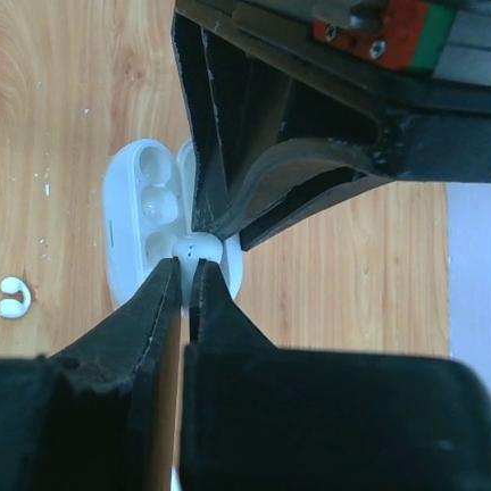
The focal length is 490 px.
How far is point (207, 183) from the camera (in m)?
0.156
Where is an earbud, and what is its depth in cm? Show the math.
Location: (13, 308)
Opposite edges: (12, 319), (17, 277)
Size in the image = sqrt((17 - 12)^2 + (319 - 277)^2) = 42 px
Physical size: about 2.9 cm
Depth = focal length * physical size / size in the image = 490 * 2.9 / 42 = 33.8 cm
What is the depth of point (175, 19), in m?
0.135
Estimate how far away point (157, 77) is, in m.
0.417
